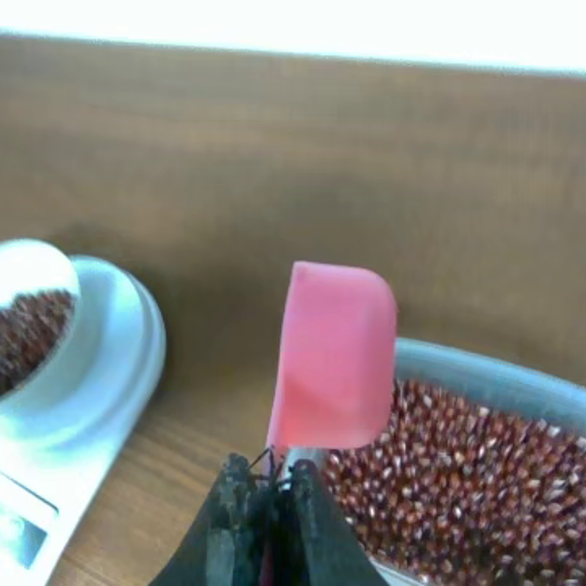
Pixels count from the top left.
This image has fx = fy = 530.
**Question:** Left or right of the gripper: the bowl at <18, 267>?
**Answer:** left

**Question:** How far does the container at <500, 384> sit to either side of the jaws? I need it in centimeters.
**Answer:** 10.9 right

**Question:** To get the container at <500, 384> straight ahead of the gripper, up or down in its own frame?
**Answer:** down

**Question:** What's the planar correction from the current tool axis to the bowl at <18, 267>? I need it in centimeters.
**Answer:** 18.6 left, 6.7 down

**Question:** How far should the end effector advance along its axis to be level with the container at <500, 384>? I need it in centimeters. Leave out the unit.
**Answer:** 14.8

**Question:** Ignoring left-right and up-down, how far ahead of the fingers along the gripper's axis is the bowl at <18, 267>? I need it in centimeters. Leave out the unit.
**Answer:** 27.2

